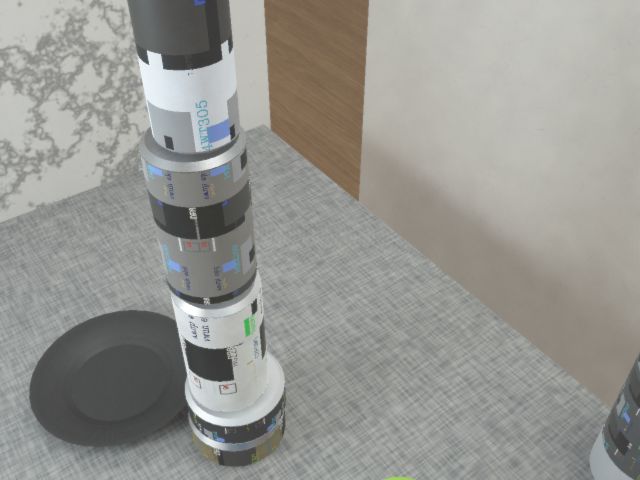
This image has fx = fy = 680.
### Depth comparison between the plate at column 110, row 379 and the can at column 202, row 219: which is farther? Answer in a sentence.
Out of the plate at column 110, row 379 and the can at column 202, row 219, the one further from the camera is the plate.

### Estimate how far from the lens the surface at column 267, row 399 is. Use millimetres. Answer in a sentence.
The z-distance from the camera to the surface at column 267, row 399 is 567 mm.

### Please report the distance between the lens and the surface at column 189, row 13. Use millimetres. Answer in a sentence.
The photo places the surface at column 189, row 13 at a depth of 344 mm.

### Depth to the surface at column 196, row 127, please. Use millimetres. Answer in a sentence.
The distance from the camera to the surface at column 196, row 127 comes out to 388 mm.

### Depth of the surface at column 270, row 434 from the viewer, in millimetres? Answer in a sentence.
Judging by eye, the surface at column 270, row 434 is 586 mm from the camera.

